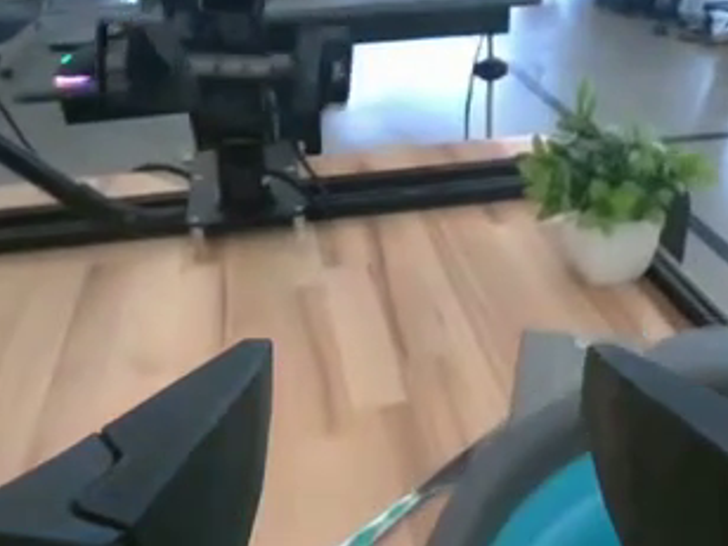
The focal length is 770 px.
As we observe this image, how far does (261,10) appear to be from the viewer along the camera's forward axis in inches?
21.56

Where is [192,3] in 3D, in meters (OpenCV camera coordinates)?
(-0.125, -0.197, 0.552)

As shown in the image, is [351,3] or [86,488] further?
[351,3]

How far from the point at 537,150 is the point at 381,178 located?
25.2 centimetres

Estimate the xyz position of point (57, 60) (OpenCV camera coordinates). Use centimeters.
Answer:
(-46.2, -32.2, 114.6)

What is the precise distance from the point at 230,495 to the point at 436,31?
3.778 ft

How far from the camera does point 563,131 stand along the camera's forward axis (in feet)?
2.18

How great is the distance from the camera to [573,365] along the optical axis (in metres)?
0.36

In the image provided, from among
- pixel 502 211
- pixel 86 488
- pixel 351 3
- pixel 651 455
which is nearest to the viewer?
pixel 86 488

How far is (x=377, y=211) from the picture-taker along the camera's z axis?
0.84m

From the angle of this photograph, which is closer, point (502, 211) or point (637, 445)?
point (637, 445)

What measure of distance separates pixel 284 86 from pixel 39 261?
377mm

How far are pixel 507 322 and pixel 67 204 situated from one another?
1.516ft

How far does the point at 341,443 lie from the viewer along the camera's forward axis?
54.0 cm

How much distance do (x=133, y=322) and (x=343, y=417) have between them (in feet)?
0.76

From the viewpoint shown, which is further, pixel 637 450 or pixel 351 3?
pixel 351 3

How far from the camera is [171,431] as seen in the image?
7.6 centimetres

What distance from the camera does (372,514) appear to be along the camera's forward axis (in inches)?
19.14

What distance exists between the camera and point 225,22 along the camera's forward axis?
21.54 inches

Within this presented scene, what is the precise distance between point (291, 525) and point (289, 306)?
248 millimetres

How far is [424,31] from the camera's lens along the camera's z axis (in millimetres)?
1155

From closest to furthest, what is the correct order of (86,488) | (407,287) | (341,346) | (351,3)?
(86,488) → (341,346) → (407,287) → (351,3)

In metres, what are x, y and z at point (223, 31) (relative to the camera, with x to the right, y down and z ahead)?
(-0.102, -0.175, 0.549)
